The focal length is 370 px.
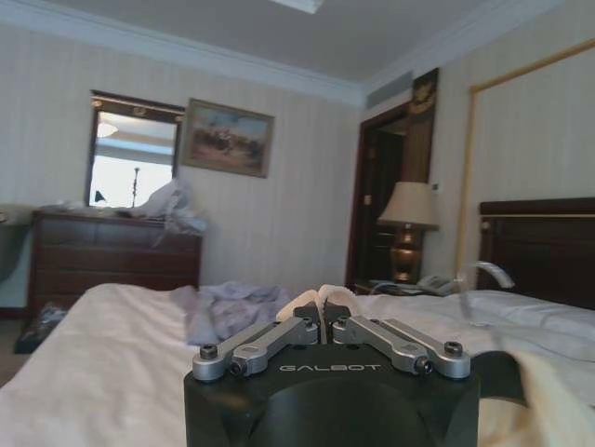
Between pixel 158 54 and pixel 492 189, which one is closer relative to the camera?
pixel 492 189

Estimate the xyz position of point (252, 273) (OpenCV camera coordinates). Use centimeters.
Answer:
(-45.2, 42.8, 352.0)

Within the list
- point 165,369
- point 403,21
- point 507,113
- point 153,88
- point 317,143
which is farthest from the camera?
point 317,143

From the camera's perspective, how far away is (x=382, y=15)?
8.540ft

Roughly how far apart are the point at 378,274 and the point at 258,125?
6.136 ft

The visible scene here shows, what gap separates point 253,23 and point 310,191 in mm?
1567

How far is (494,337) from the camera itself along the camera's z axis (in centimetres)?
102.9

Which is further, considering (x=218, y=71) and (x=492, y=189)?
(x=218, y=71)

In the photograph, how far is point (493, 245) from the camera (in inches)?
84.48

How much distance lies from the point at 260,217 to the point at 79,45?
2.054 meters

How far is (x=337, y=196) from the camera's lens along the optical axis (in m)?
3.803

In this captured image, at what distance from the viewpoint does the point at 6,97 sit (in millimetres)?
2771

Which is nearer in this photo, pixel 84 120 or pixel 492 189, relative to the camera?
pixel 492 189

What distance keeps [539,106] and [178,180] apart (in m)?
2.545

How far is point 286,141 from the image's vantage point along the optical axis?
359.0 cm

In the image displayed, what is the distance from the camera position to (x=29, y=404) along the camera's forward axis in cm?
53.6

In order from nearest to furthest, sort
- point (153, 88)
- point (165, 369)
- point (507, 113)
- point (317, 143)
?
1. point (165, 369)
2. point (507, 113)
3. point (153, 88)
4. point (317, 143)

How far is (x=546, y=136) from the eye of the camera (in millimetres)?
1963

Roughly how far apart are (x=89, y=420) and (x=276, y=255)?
10.114ft

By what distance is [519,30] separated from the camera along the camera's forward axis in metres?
2.178

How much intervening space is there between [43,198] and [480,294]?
3176mm

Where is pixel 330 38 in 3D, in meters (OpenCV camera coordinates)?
(0.253, -1.549, 2.973)

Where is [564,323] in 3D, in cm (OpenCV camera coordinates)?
(102.7, 36.7, 140.7)
